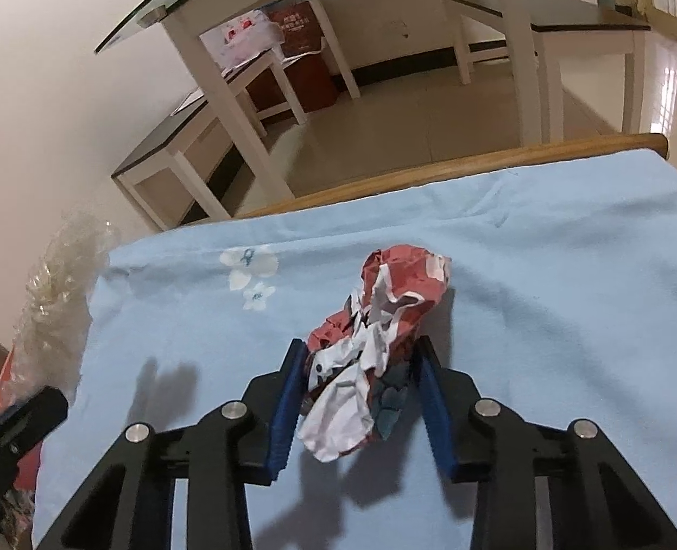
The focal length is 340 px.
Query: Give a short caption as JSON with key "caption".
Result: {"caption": "A two-fingered gripper around a crumpled red and white item above a light blue cloth"}
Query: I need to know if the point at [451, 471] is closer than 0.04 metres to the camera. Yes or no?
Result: No.
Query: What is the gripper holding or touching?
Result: It appears to be gripping a crumpled red and white piece of paper or wrapper.
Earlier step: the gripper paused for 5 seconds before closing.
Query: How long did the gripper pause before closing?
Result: It paused for 5 seconds.
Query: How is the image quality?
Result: The image is fairly clear and evenly lit, with some softness and visible shadows.
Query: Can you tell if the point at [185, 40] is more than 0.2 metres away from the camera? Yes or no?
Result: Yes.
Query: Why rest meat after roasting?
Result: Resting lets the juices redistribute so the meat stays moist when cut.
